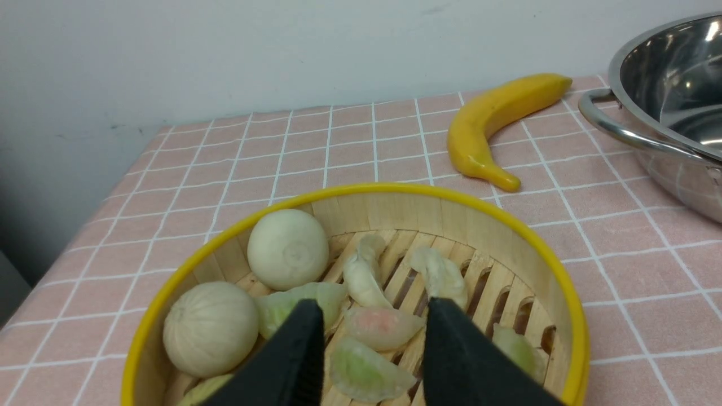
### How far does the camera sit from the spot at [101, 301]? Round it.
36 cm

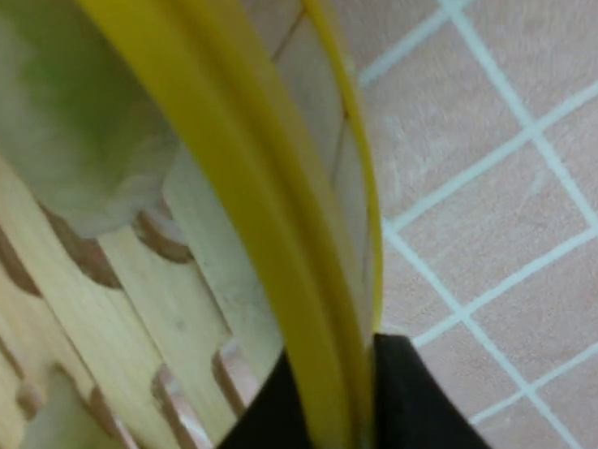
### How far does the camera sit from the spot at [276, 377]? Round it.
10 cm

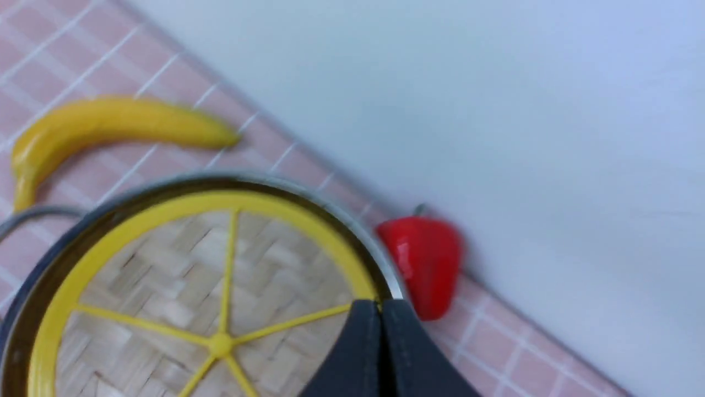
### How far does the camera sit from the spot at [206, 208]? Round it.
36 cm

